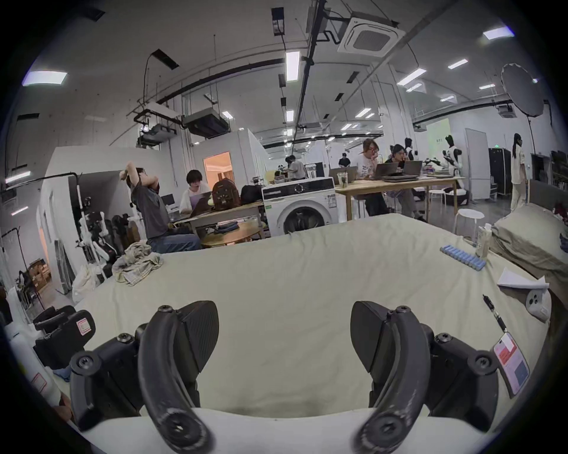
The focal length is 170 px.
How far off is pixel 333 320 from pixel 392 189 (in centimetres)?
133.4

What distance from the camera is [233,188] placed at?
1.401m

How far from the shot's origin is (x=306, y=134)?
24.574 feet

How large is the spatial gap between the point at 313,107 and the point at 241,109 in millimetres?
3451

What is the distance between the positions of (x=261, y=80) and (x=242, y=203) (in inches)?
250.75

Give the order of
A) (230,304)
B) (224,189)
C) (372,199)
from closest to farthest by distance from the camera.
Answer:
(230,304), (224,189), (372,199)

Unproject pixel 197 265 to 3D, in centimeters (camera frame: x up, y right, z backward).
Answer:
(-19.1, -43.4, -75.7)

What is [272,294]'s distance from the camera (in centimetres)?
46.7

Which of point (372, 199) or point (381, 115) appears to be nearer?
point (372, 199)

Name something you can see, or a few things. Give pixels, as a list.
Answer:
- pen (495, 313)
- blue strip (462, 256)

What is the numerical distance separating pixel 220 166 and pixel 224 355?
6.694 meters

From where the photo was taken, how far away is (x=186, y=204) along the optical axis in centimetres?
191.0

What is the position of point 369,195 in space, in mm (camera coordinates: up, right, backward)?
(406, 1082, -1940)

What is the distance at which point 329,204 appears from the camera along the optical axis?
1.326m

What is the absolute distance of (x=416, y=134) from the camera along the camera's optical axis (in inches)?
172.49

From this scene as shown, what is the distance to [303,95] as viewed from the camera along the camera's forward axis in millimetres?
4495

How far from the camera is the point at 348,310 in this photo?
1.145 ft

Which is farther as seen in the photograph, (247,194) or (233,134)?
(233,134)
